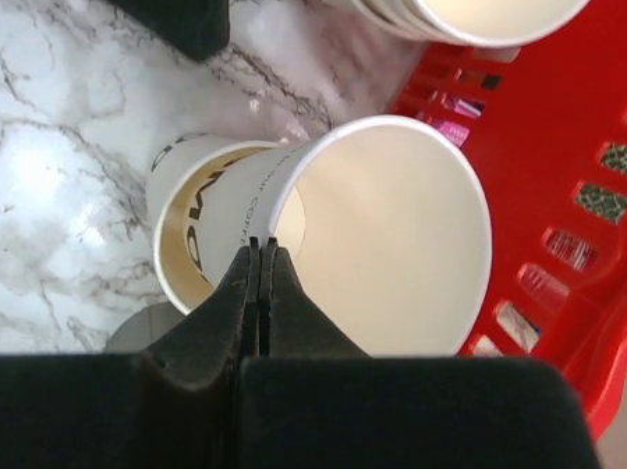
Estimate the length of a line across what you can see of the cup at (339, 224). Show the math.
Physical size ≈ 12.6 cm
Edge pixels: (177, 188), (491, 259)
Apparent size = √((491 − 177)² + (259 − 188)²) = 322 px
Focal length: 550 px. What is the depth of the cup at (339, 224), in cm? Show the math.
Distance = focal length × physical size ÷ apparent size = 550 × 12.6 ÷ 322 = 21.5 cm
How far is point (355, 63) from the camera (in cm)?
35.0
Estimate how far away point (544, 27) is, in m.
0.20
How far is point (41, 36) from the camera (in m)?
0.29
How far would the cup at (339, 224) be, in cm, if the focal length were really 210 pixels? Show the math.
Distance = focal length × physical size ÷ apparent size = 210 × 12.6 ÷ 322 = 8.2 cm
